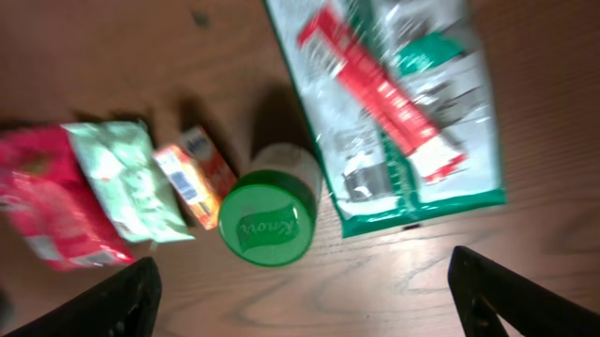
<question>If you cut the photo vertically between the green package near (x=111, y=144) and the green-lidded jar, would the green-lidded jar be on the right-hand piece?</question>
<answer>Yes.</answer>
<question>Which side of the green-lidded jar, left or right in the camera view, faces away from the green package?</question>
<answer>Right.</answer>
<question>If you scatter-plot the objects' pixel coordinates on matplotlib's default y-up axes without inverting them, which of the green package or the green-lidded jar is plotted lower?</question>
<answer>The green package.</answer>
